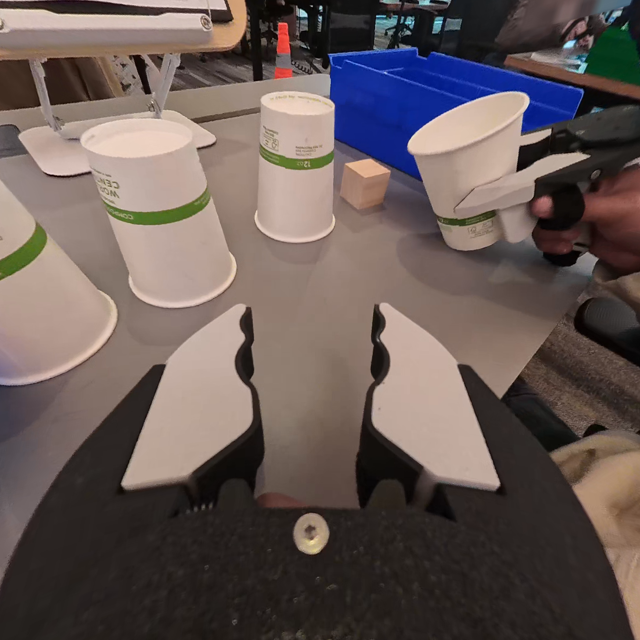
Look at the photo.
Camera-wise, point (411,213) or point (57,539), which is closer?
Point (57,539)

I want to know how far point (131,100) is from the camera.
Approx. 54.1 cm

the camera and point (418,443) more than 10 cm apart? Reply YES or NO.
NO

